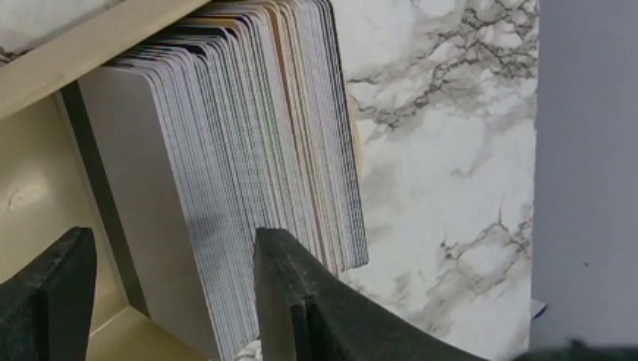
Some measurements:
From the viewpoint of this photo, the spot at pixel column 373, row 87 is 281 mm away.
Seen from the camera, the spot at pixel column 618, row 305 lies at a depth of 456 mm.
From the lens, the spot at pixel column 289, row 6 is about 161 mm away.
